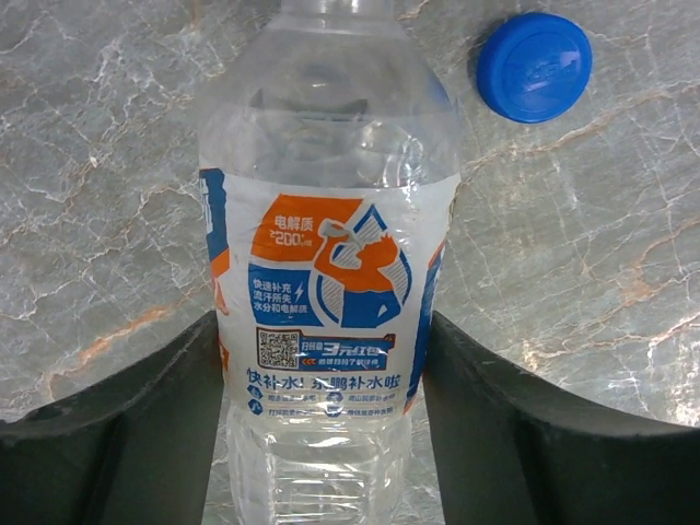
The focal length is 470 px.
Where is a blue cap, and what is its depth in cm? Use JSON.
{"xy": [534, 59], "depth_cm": 13.1}
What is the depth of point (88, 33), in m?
0.144
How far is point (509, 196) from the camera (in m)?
0.164
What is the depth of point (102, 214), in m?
0.173
